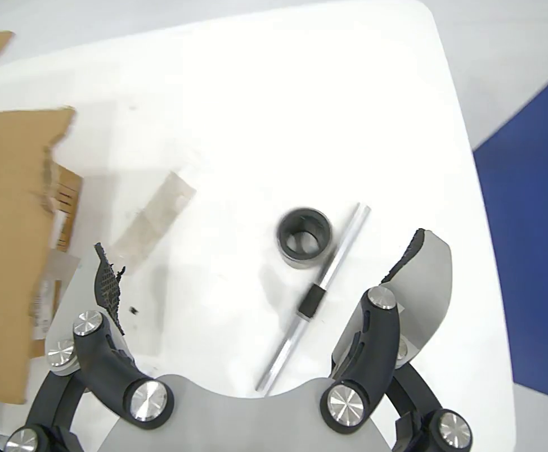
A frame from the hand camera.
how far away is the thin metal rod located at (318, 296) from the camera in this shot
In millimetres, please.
Around 278 millimetres.
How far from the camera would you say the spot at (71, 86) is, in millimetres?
It's 401 millimetres away.
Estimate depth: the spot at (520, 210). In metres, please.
Estimated at 0.627 metres.
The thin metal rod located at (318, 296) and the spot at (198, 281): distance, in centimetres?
roughly 13.7 centimetres
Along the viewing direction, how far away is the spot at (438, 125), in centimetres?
Roughly 32.8 centimetres.
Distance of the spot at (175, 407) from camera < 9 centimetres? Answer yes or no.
yes
